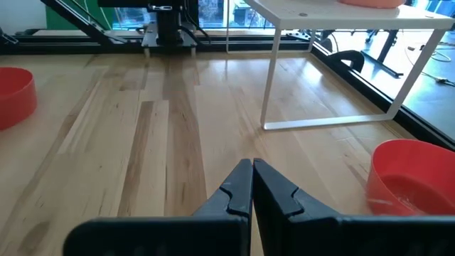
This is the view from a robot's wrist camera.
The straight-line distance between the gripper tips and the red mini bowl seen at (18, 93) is thirty-six centimetres.
